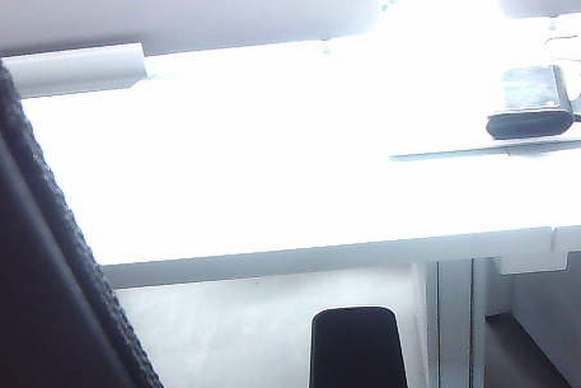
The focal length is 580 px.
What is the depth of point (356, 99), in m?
0.819
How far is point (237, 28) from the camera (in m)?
1.066
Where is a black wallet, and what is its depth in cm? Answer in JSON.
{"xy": [534, 107], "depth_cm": 60.7}
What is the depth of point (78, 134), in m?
0.784
